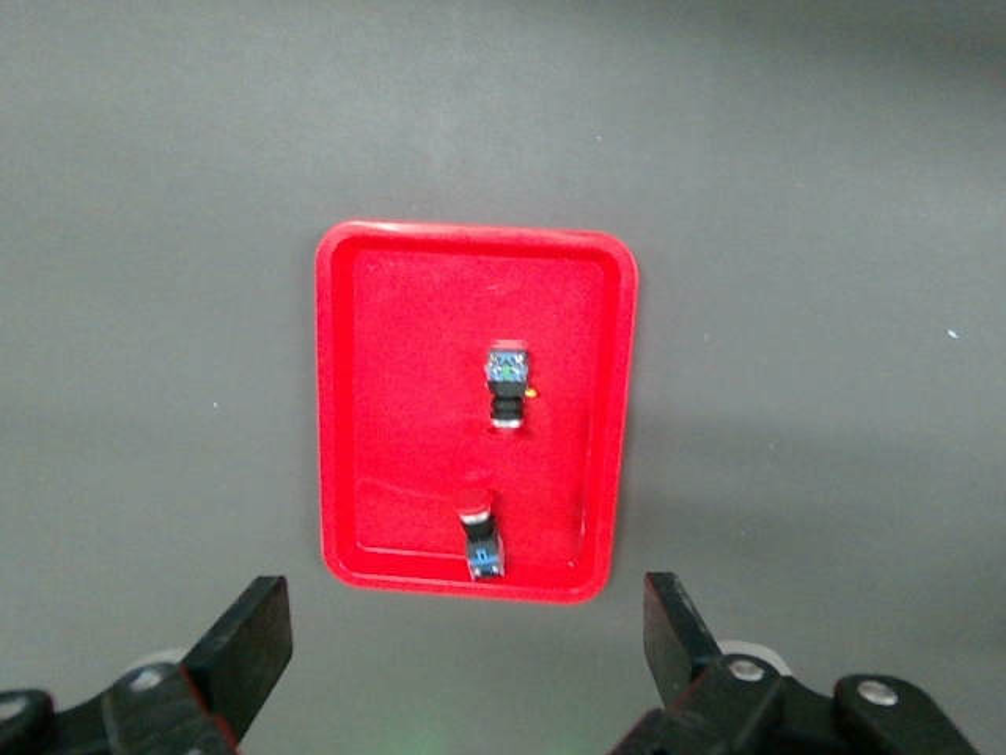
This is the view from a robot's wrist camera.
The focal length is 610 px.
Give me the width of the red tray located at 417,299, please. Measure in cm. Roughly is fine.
about 27 centimeters
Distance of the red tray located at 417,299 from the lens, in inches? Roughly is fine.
about 21 inches
